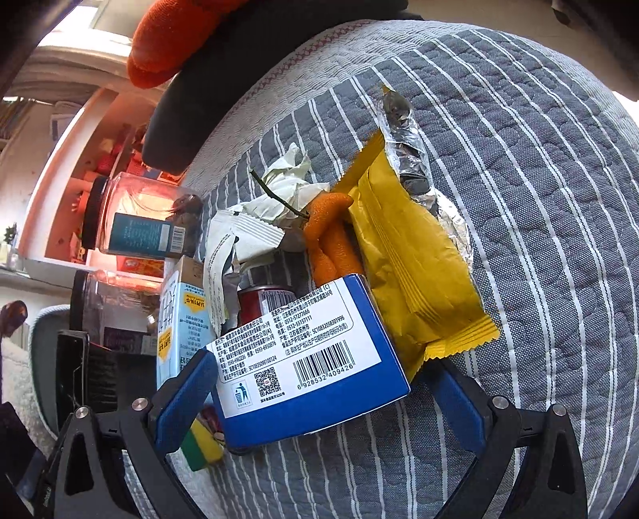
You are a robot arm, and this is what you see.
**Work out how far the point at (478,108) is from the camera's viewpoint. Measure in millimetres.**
102 millimetres, roughly.

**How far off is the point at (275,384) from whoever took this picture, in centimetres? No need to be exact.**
10 centimetres, roughly.

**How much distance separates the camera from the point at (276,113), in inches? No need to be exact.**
8 inches or so.

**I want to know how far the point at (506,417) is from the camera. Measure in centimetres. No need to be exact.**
Around 5 centimetres.

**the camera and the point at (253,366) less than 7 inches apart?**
Yes

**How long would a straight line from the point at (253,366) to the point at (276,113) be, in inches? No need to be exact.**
9 inches or so.

